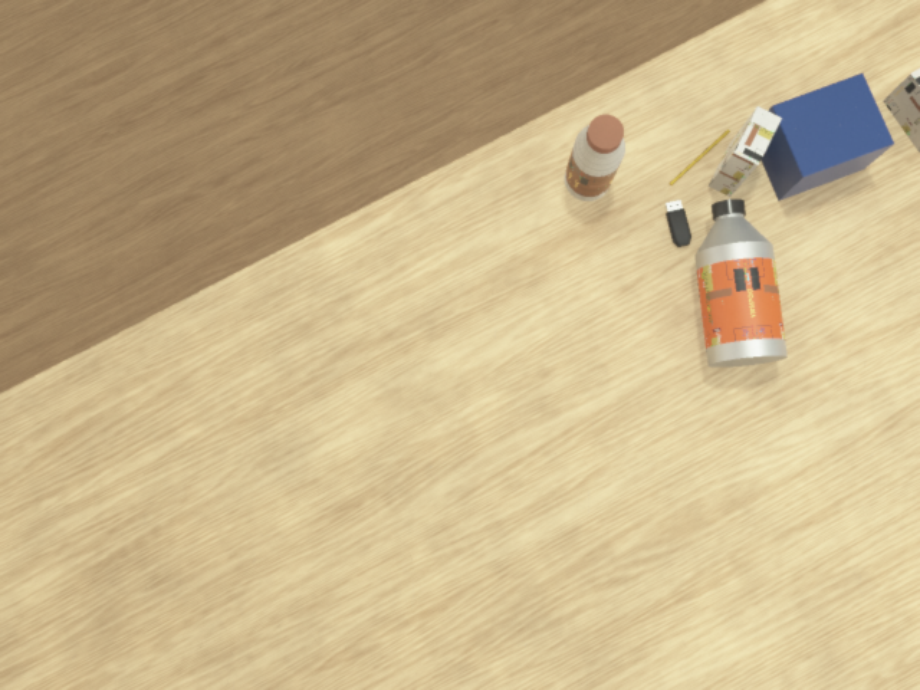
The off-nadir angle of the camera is 8 deg.
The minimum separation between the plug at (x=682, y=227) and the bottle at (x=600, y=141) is 54 millimeters.
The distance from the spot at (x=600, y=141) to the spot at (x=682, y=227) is 159 millimeters.
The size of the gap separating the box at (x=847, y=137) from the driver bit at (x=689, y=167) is 19 millimeters.
